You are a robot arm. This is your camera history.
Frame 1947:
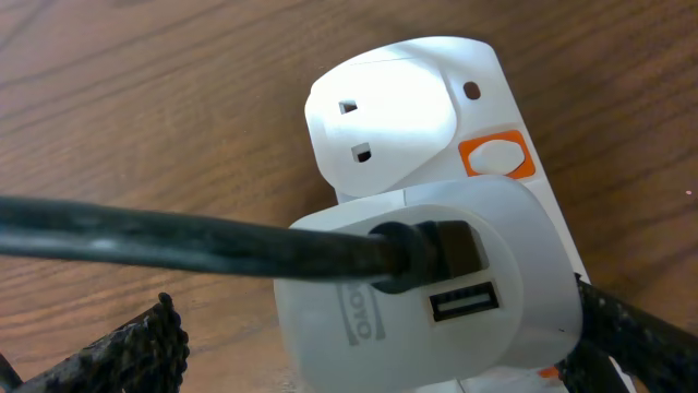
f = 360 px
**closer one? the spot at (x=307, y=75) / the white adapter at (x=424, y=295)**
white adapter at (x=424, y=295)

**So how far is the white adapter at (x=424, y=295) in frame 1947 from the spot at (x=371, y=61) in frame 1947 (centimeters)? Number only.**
8.2

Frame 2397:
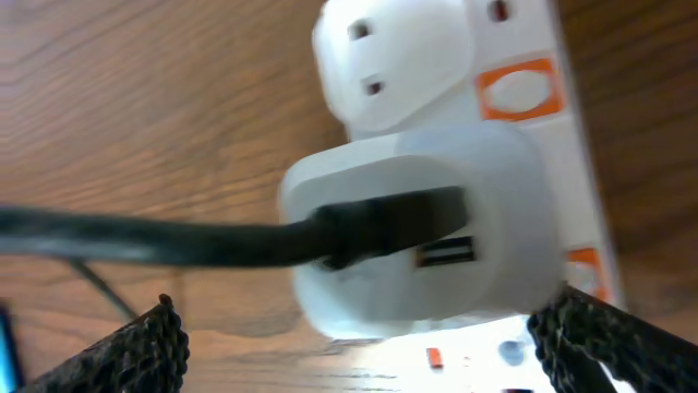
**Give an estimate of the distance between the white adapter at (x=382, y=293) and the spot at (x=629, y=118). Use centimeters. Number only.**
9.4

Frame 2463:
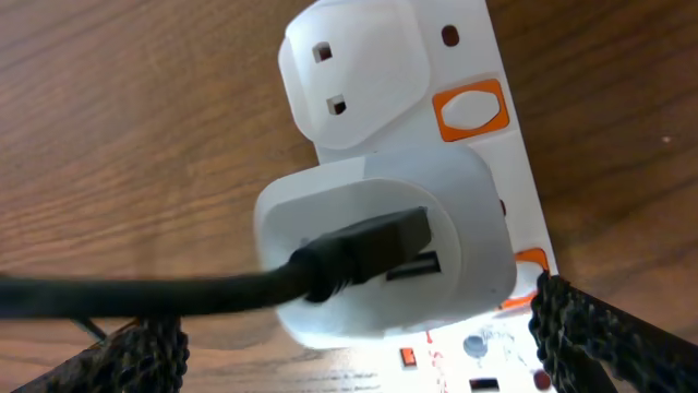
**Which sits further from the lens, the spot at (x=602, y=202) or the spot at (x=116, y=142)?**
spot at (x=116, y=142)

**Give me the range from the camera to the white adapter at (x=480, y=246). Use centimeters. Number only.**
8.0

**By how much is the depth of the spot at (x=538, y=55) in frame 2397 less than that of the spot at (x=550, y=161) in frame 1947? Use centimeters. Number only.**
2.8

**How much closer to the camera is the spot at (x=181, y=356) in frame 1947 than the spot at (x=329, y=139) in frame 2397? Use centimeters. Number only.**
5.6

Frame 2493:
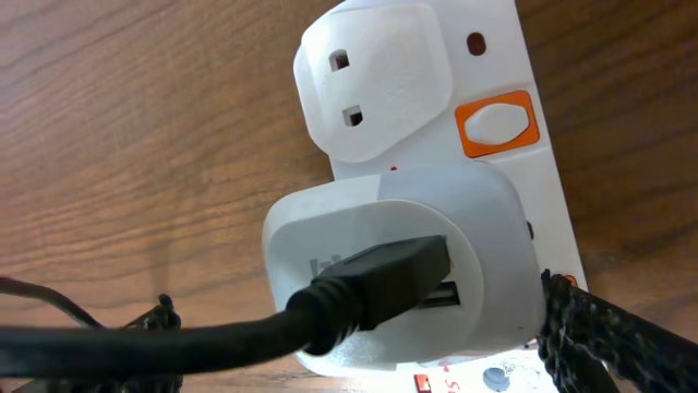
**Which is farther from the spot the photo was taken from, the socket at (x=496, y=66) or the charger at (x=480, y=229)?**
socket

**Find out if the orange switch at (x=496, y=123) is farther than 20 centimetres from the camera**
no

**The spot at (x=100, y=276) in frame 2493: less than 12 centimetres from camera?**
no

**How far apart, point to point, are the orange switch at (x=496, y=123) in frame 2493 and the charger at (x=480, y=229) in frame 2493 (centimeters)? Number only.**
4.2

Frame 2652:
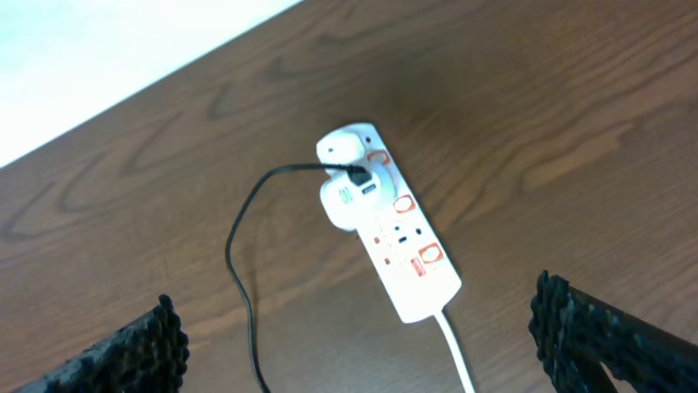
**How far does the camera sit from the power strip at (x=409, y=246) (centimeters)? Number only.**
33.5

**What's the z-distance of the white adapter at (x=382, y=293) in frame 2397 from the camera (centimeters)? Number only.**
8.2

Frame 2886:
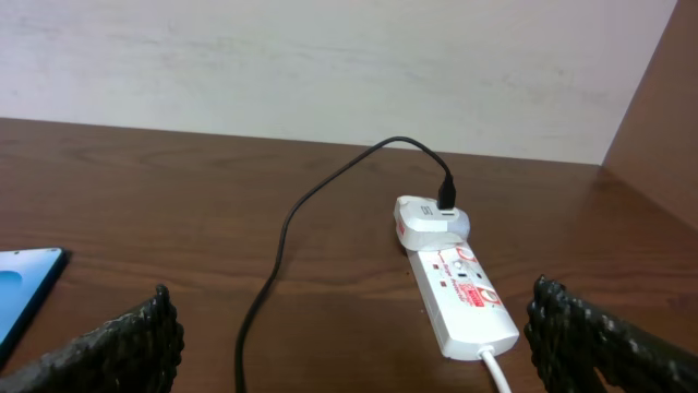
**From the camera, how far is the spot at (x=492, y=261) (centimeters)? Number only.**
38.8

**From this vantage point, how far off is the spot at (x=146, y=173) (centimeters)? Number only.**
47.0

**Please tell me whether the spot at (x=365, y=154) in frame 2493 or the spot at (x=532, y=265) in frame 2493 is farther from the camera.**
spot at (x=365, y=154) in frame 2493

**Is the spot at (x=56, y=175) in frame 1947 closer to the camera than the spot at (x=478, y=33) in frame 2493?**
no

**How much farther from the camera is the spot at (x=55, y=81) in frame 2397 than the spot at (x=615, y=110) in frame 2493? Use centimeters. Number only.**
12.1

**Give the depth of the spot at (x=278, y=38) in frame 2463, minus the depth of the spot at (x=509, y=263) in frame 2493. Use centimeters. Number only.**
7.9

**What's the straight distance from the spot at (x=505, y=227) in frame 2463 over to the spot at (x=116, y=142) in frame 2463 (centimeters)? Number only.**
19.5

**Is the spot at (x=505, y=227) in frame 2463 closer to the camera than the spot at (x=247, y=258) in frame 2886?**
yes

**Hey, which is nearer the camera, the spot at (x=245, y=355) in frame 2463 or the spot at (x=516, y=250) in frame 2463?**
spot at (x=516, y=250) in frame 2463

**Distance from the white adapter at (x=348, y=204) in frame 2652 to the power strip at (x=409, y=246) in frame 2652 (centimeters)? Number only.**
7.1

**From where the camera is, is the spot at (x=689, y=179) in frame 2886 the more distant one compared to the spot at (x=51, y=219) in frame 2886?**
yes

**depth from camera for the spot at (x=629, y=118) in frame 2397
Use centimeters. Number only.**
10.7

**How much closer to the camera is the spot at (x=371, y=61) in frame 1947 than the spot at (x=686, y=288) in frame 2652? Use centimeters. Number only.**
18.1

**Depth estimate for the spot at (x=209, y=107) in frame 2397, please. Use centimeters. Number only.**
17.5

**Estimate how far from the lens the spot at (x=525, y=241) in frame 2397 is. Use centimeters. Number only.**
7.0

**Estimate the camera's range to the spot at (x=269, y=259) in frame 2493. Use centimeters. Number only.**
9.4

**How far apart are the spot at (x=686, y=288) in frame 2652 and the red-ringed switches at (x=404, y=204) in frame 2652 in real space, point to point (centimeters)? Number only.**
25.1

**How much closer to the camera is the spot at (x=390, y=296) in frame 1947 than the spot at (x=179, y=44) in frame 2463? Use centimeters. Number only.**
9.1

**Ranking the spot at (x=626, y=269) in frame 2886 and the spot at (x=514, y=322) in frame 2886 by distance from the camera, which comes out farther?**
spot at (x=626, y=269) in frame 2886

